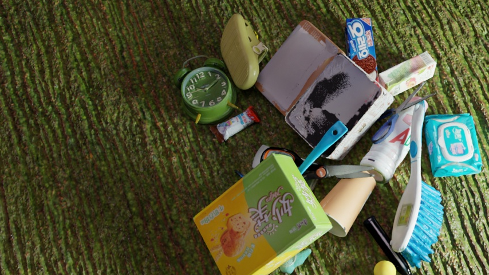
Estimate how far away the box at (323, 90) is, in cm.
105.2
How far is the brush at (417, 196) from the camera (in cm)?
99.5
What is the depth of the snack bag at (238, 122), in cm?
108.7
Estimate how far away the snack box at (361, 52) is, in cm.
112.0
